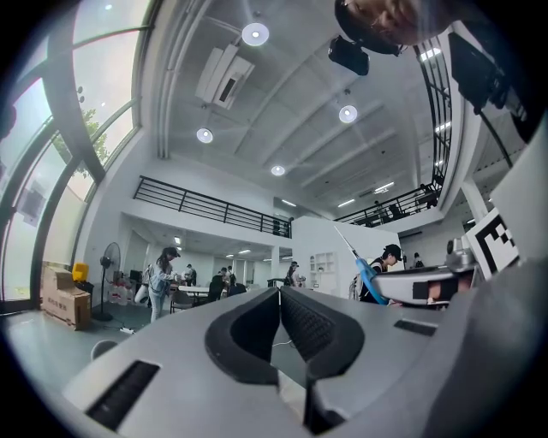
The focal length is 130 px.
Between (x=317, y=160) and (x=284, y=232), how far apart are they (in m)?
3.60

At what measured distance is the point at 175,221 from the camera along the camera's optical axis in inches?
121.24

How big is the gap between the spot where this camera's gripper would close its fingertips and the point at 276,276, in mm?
4903

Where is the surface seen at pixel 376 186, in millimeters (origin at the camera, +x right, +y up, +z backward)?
(5969, 1980, -6377)

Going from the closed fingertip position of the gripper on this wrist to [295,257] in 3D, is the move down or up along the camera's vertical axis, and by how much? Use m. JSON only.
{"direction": "down", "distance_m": 1.381}

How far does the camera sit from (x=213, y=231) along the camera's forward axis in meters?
3.70

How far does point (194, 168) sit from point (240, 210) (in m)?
2.28

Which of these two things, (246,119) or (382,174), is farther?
(382,174)

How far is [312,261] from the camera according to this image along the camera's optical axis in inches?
165.86

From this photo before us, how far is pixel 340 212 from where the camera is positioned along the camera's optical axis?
8.66 meters

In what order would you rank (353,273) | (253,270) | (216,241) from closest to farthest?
(353,273) → (216,241) → (253,270)

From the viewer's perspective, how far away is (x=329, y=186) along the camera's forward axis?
670.8 cm

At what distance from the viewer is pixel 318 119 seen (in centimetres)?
367.2

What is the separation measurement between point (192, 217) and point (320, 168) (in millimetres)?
5648

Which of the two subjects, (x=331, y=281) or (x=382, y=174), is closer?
(x=331, y=281)

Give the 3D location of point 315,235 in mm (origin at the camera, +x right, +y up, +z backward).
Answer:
(1421, -551, -4442)

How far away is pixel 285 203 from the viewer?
24.018ft

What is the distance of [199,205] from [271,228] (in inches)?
111.53

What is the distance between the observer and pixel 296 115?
364.0 cm

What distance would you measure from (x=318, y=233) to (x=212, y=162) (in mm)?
4803

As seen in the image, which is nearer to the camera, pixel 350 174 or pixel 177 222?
pixel 177 222

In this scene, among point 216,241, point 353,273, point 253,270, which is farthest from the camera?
point 253,270

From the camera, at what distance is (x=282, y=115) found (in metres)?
3.65

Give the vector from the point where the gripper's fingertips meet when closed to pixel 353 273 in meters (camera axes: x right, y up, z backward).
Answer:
(2.127, -1.411, -2.978)

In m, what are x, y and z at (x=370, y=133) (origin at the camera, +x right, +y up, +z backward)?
(3.651, 3.370, -3.732)

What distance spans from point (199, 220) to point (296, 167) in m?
4.69

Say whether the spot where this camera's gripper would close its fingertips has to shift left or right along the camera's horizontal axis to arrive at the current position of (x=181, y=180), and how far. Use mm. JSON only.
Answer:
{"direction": "left", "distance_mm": 3139}
